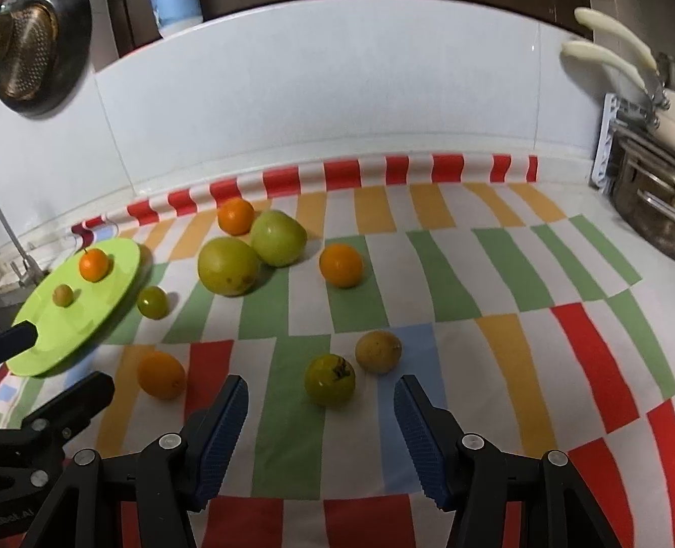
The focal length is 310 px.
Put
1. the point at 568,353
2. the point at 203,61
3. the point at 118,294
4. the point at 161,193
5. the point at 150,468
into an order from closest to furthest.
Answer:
the point at 150,468 < the point at 568,353 < the point at 118,294 < the point at 203,61 < the point at 161,193

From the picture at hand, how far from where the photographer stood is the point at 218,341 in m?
0.213

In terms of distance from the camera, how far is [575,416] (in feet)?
0.441

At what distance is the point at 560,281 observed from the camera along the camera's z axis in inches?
8.79

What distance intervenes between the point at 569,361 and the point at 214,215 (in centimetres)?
40.2

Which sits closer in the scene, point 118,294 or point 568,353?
point 568,353

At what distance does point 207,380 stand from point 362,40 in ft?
1.226

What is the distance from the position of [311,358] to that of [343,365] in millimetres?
39

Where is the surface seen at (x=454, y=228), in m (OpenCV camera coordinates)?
(0.117, -0.047, 0.296)

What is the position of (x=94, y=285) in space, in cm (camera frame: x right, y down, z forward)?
(-28.4, 0.8, 28.4)

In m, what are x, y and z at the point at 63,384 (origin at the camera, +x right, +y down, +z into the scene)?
(-0.243, 0.093, 0.183)

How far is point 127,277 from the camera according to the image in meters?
0.265

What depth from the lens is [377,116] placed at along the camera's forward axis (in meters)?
0.346

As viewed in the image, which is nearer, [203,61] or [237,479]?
[237,479]

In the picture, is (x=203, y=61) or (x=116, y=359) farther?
(x=203, y=61)

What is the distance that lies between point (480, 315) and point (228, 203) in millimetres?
265

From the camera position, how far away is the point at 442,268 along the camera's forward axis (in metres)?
0.250

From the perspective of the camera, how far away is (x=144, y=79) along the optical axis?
28.0 cm

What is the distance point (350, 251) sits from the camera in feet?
0.768

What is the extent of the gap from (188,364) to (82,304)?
0.629 feet

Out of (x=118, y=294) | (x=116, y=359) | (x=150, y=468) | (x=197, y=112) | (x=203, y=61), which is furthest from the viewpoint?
(x=197, y=112)

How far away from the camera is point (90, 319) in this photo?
0.240 m

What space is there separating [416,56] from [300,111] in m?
0.158
